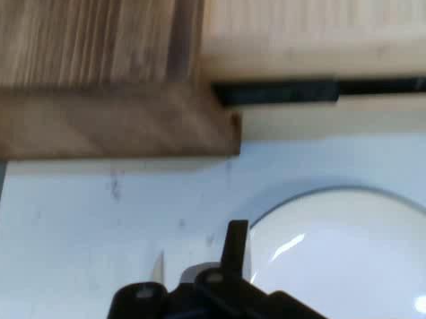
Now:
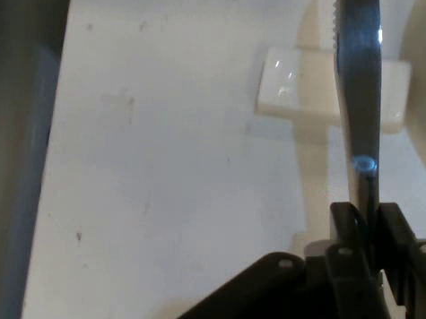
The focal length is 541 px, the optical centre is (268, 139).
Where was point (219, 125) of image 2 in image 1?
out of view
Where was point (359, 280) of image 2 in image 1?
on the gripper
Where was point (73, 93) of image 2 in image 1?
out of view
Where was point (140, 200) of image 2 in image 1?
out of view
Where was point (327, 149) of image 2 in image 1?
out of view
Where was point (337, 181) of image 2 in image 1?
out of view
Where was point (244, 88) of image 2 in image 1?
out of view
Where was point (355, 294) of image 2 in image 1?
on the gripper
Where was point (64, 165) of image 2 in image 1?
out of view
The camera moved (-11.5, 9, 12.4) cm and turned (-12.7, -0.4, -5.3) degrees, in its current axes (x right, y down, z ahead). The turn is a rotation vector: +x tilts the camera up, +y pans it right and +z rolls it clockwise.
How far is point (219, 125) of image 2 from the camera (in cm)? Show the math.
In image 1: out of view, so can't triangulate
Depth ≈ 29.4 cm
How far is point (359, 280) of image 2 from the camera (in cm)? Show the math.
In image 1: it moves with the camera, so can't triangulate
Depth ≈ 11.5 cm
